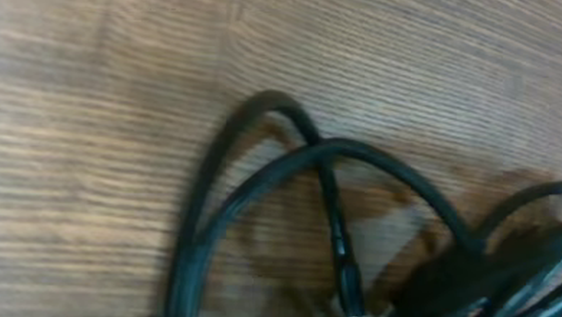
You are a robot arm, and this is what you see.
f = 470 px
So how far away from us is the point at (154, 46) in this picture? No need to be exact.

Roughly 135 millimeters.

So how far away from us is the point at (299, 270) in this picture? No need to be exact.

Roughly 170 millimeters.

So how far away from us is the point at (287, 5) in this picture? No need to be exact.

Roughly 154 millimeters.

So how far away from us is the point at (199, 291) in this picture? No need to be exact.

Roughly 150 millimeters.

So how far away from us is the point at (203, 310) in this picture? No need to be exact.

Roughly 153 millimeters.

